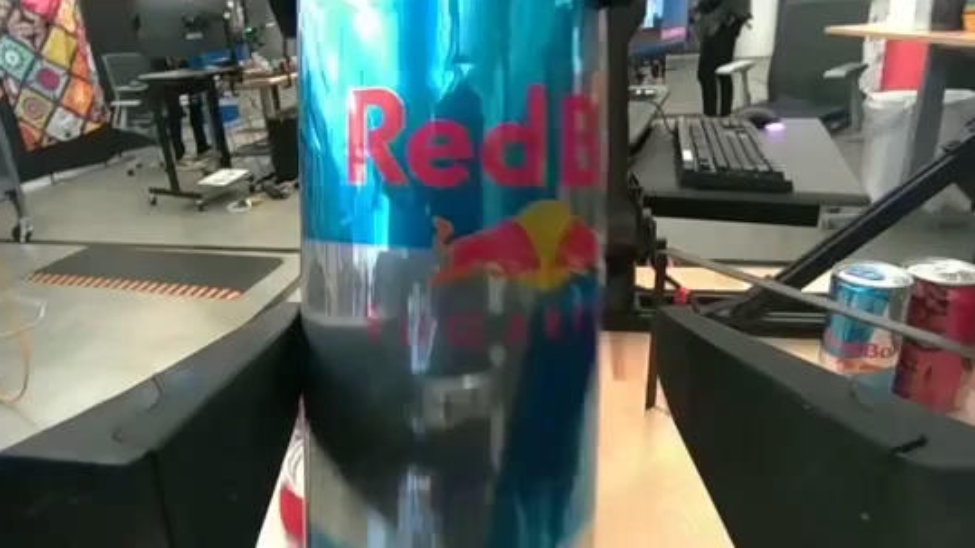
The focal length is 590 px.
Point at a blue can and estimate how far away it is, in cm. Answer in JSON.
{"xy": [454, 122], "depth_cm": 8.3}
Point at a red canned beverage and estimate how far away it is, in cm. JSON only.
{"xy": [950, 302], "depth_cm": 45.7}
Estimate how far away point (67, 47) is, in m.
5.033
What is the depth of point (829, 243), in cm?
58.3
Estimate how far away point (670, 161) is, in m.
1.043
